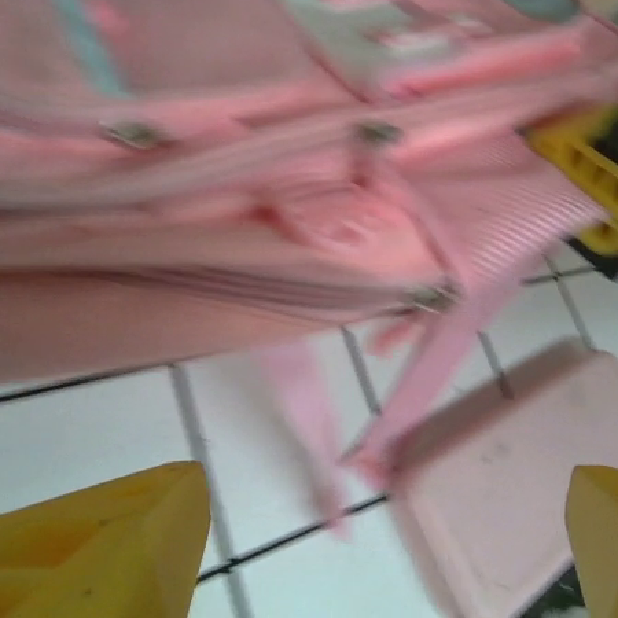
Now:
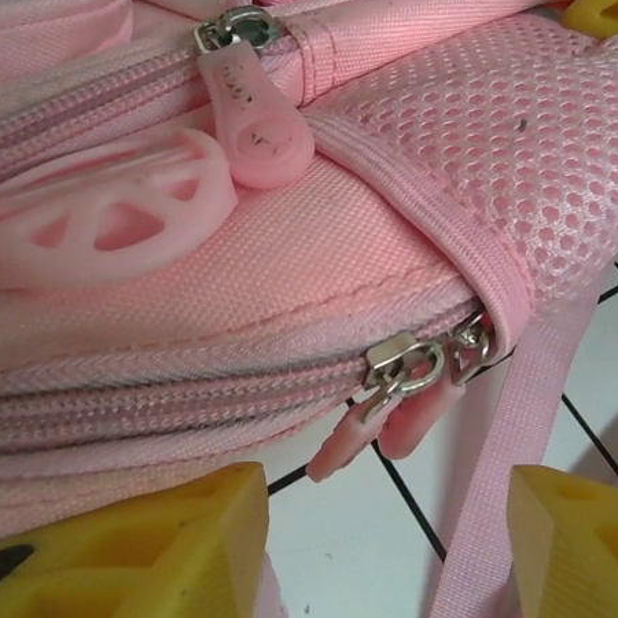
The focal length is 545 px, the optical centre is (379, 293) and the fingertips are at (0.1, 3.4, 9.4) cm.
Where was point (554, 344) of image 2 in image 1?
[482, 305]
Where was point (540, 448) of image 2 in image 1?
[451, 361]
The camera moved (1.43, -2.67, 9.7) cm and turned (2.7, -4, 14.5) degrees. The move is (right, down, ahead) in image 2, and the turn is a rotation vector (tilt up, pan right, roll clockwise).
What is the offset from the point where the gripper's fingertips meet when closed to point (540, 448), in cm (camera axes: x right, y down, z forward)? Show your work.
Match in image 1: (451, 361)
Lens distortion: small
Corrected for the turn = (451, 361) rotated by (-2.7, 4, -14.5) degrees = (509, 363)
Disparity in y = 363 - 448 = -85 px
Pixels from centre = 363 - 293 = 70 px
Depth = (focal length * move down - pixels from centre * move ahead) / disparity = (545 * (-2.67) - 70 * 9.7) / (-85) = (-1455.15 - 679) / (-85) = -2134.15 / (-85) = 25.1 cm
Right of the camera = (x - centre x) * depth / focal length = (540 - 379) * 25.1 / 545 = 7.4 cm
Down from the camera = (y - centre y) * depth / focal length = (448 - 293) * 25.1 / 545 = 7.1 cm
From the fingertips = (right, down, depth) - fingertips = (7.4, 7.1, 25.1) - (0.1, 3.4, 9.4) = (7.3, 3.7, 15.7) cm
If I closed now, would that point be between the fingertips? no
